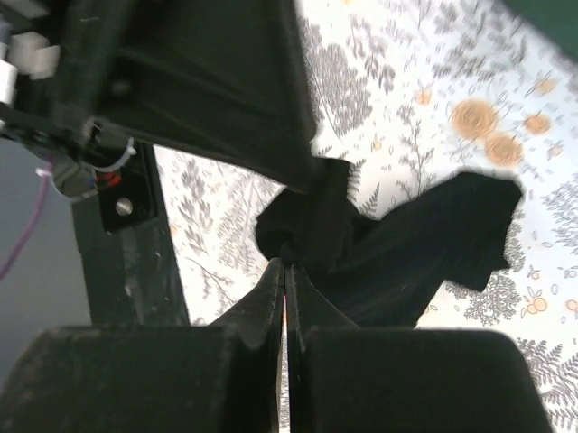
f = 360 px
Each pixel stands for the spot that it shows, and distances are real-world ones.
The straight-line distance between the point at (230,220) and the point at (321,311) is thirty centimetres.
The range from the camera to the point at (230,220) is thirty-eight centimetres.
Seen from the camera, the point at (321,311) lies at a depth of nine centimetres.
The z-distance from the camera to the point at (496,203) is thirty-one centimetres.
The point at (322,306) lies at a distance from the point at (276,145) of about six centimetres.
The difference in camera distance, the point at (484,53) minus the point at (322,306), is twenty-six centimetres.
